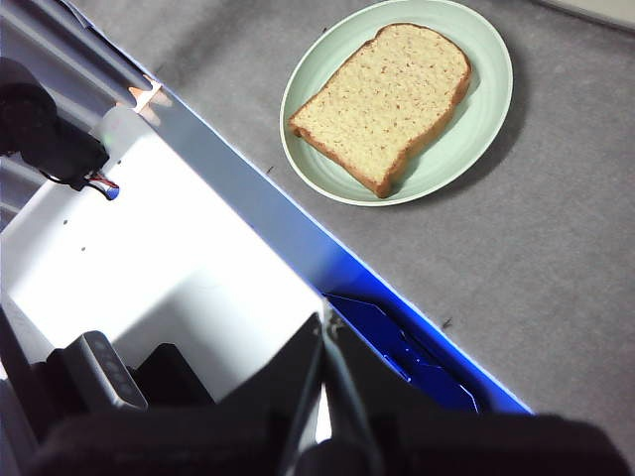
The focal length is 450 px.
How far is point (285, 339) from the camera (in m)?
0.377
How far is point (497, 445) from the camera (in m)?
0.053
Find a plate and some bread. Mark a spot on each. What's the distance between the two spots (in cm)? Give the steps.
Plate: at (472, 129), depth ≈ 36.7 cm
Bread: at (393, 94), depth ≈ 38.0 cm
Gap in the image plane ≈ 7.1 cm
Depth gap = 38.0 - 36.7 = 1.3 cm
Distance = √(gap in the image plane² + depth gap²) = √(7.1² + 1.3²) = 7.2 cm
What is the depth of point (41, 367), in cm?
29.7
